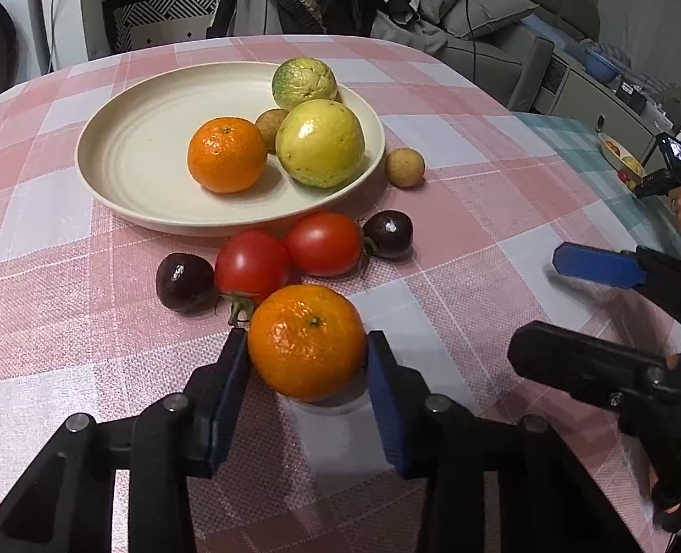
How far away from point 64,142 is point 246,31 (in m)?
0.909

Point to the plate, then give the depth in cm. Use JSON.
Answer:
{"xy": [123, 165], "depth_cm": 17.4}

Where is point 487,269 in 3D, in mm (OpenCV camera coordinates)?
(86, -3, 184)

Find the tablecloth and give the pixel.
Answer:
(14, 247)

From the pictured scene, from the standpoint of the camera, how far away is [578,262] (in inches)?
6.33

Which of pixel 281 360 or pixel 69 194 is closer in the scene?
pixel 281 360

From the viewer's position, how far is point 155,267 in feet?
0.472

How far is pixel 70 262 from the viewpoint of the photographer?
13.3cm

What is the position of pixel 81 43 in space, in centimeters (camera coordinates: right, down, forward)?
(-75.3, -68.3, 59.5)

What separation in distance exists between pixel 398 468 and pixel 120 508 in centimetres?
10.1

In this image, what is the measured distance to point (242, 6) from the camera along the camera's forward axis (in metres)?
0.788

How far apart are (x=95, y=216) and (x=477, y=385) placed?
21.7 centimetres

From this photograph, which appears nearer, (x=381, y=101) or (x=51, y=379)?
(x=51, y=379)

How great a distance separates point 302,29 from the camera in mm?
663

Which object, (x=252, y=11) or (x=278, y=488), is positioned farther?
(x=252, y=11)

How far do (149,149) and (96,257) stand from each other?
9.0 centimetres

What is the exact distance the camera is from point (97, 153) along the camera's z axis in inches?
6.41

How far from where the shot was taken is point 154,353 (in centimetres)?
12.1

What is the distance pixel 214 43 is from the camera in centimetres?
33.9
